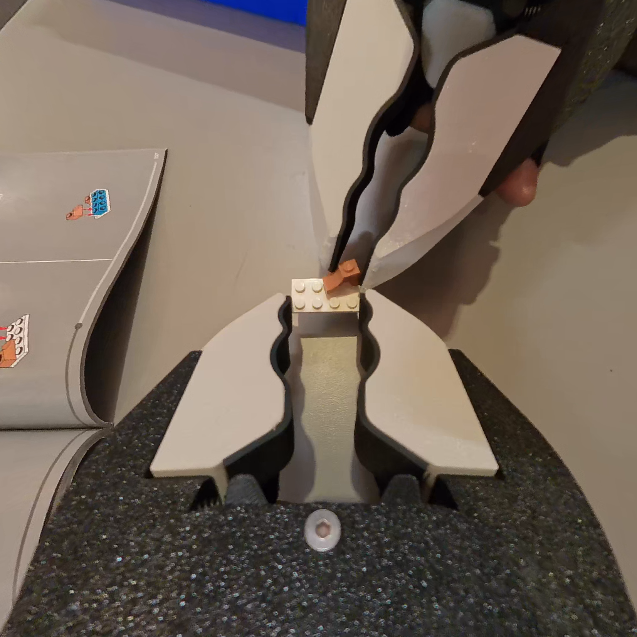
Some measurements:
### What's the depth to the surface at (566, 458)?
~139 mm

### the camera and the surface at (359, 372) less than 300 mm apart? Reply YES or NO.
YES

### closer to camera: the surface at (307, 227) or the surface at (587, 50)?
The surface at (587, 50)

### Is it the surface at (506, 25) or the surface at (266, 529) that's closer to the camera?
The surface at (266, 529)

